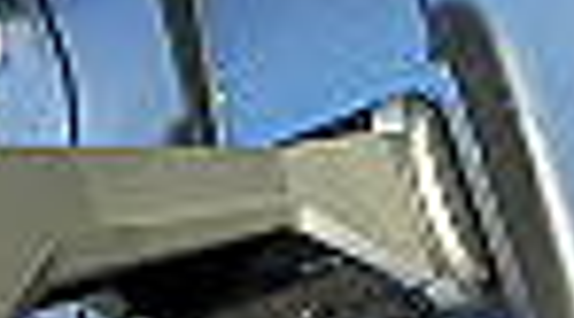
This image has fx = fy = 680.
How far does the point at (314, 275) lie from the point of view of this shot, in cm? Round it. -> 29 centimetres
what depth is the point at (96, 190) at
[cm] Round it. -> 19 centimetres
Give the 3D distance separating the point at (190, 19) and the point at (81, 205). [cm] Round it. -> 40 centimetres
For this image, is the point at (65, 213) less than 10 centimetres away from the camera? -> no
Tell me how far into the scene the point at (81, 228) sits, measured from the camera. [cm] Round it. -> 18 centimetres
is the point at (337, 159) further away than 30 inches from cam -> no
